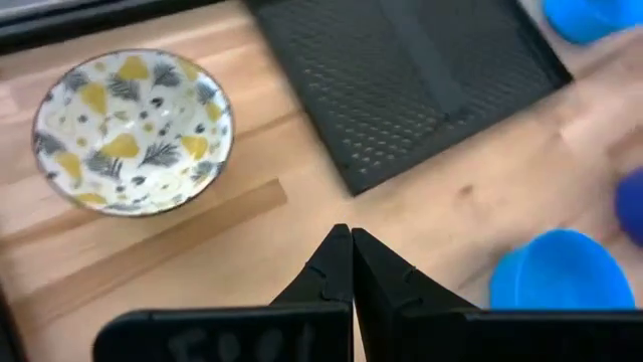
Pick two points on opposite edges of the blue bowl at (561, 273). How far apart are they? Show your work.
Real size ~ 10.6 cm
Edge pixels: (495, 269), (620, 269)
Size in the image = 620 - 495 = 125 px
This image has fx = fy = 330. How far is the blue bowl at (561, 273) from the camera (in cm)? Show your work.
Distance from the camera = focal length * real size / size in the image = 330 * 10.6 / 125 = 28.0 cm
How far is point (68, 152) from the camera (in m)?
0.21
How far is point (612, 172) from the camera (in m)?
0.37
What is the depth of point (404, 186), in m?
0.31
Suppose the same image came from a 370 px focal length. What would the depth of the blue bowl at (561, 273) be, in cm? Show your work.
Distance from the camera = focal length * real size / size in the image = 370 * 10.6 / 125 = 31.4 cm
